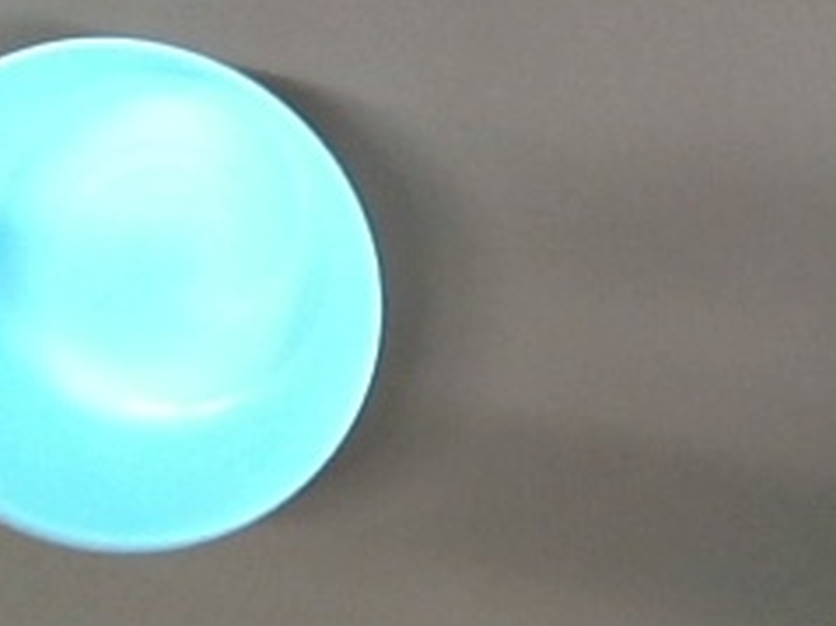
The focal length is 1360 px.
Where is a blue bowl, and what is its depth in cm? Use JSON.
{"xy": [113, 278], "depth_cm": 34.2}
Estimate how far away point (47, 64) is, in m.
0.306
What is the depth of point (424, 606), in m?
0.365
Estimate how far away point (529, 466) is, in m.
0.359
